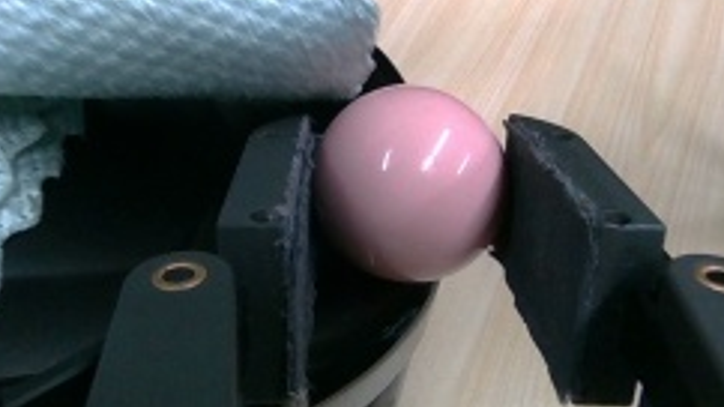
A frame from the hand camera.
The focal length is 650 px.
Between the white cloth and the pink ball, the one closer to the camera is the white cloth.
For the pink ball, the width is 0.03 m.
